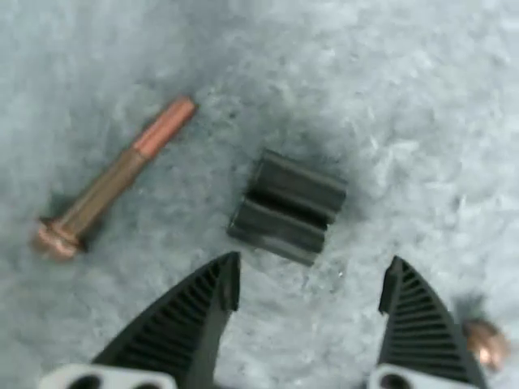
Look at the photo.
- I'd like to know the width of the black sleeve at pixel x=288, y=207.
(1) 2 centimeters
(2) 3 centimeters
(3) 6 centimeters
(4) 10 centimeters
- 2
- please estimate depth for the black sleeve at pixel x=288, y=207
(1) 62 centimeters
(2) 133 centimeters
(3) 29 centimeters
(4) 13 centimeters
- 4
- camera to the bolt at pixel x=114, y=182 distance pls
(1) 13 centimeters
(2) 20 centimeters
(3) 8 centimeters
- 1
